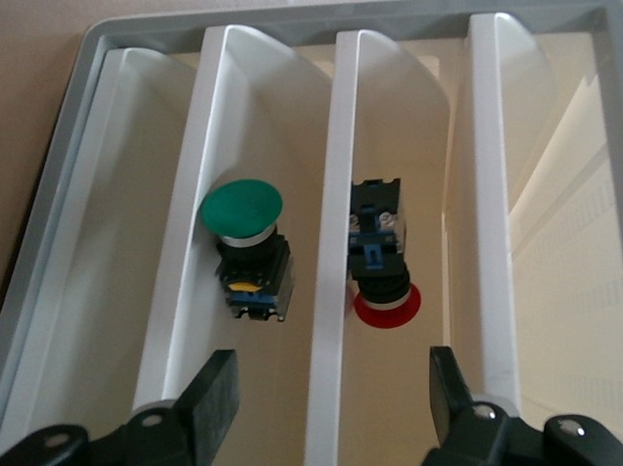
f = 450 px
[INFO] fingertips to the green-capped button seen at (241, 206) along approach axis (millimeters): 56
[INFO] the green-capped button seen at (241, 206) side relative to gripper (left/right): left
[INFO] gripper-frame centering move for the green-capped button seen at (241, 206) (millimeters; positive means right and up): [-48, 53]
